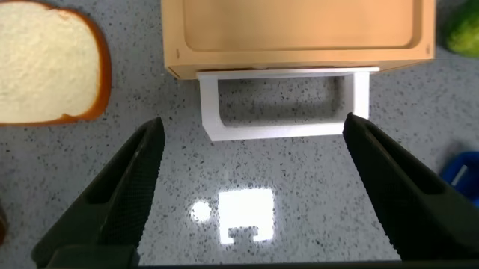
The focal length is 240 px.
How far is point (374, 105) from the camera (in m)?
0.26
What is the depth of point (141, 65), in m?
0.23
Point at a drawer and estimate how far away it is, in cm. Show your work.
Position in the image: (227, 34)
Opposite edges: (163, 39), (433, 39)
Apparent span = 433 - 163 = 270 px
True span ≈ 19.4 cm
Distance from the camera = focal length × true span / apparent span = 240 × 19.4 / 270 = 17.2 cm
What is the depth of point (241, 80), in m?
0.24
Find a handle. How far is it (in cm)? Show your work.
Position in the image: (221, 133)
Opposite edges: (202, 106), (368, 100)
Apparent span = √((368 - 202)² + (106 - 100)²) = 166 px
True span ≈ 14.4 cm
Distance from the camera = focal length × true span / apparent span = 240 × 14.4 / 166 = 20.8 cm
